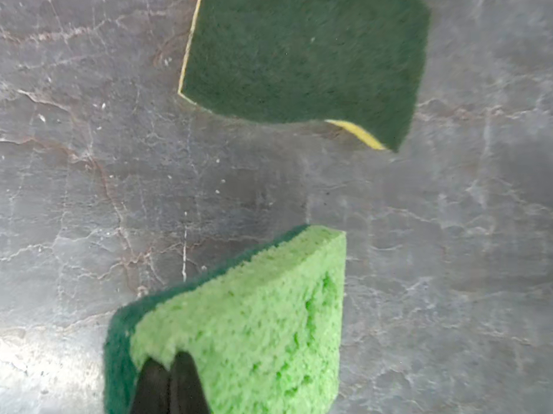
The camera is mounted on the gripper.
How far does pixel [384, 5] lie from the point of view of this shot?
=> about 0.194 metres
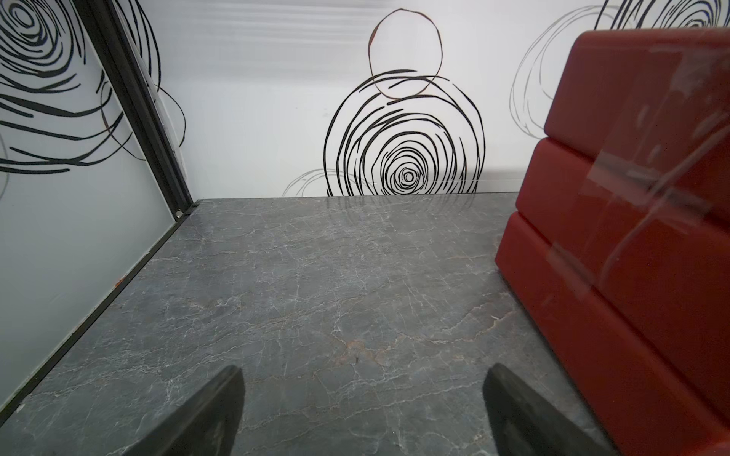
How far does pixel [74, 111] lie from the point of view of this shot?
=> about 0.317 metres
